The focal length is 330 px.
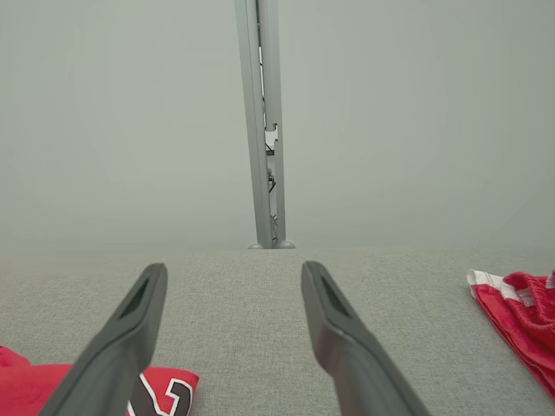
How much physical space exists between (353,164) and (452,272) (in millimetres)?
367

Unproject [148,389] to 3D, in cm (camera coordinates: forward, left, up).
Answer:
(19.3, 8.1, -11.5)

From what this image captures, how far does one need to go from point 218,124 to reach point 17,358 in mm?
560

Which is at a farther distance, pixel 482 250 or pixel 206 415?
pixel 482 250

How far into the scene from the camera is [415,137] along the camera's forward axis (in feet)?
2.280

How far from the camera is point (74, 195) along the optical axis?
75.2cm

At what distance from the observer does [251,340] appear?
0.277 metres

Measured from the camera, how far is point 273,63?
0.666 meters

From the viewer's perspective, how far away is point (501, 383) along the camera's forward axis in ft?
0.791

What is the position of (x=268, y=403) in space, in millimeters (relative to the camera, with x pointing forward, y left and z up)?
(220, 6, -135)

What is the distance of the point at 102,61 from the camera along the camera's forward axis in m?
0.655

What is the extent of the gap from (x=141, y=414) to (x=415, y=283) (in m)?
0.299

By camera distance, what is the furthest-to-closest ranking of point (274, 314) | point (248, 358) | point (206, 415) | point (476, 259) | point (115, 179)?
point (115, 179)
point (476, 259)
point (274, 314)
point (248, 358)
point (206, 415)

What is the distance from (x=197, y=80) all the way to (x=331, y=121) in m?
0.276

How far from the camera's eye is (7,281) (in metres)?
0.405

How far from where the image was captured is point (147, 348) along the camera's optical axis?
7.4 centimetres

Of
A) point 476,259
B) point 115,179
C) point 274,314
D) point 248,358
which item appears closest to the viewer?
point 248,358

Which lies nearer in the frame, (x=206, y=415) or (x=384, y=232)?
(x=206, y=415)

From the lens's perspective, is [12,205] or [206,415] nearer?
[206,415]

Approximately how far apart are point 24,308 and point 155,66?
51.4 centimetres

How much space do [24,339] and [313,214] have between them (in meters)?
0.590

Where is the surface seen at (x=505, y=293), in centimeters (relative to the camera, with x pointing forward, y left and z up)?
(32.0, -20.3, -7.8)

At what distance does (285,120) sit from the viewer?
698 mm
